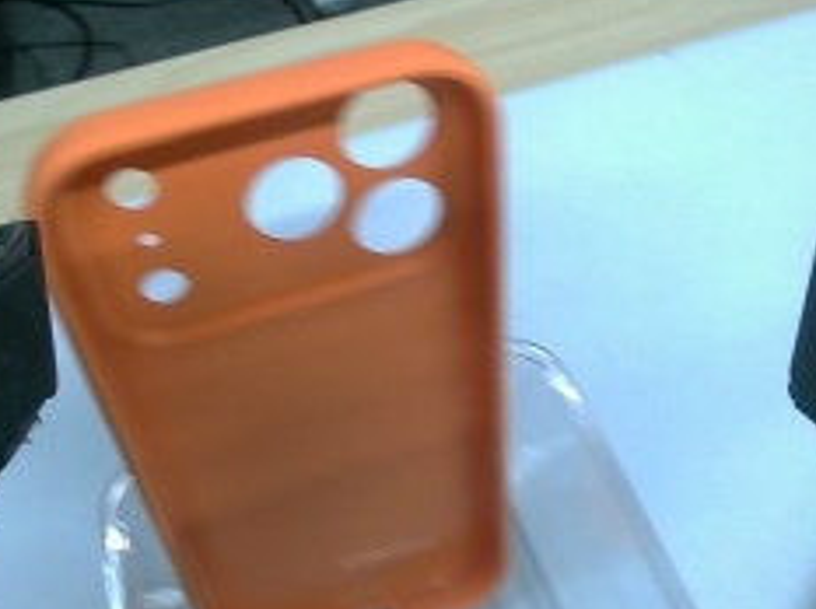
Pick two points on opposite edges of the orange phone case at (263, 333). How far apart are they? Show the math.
Physical size ≈ 8.1 cm
Endpoints: (70, 337), (497, 329)
Size in pixels = √((497 − 70)² + (337 − 329)²) = 427 px
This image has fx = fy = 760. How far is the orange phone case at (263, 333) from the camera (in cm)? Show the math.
Depth = focal length × physical size ÷ size in pixels = 760 × 8.1 ÷ 427 = 14.4 cm
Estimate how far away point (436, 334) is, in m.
0.151
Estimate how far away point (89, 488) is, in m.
0.230
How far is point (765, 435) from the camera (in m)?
0.230
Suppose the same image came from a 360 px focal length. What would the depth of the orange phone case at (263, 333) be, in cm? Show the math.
Depth = focal length × physical size ÷ size in pixels = 360 × 8.1 ÷ 427 = 6.8 cm
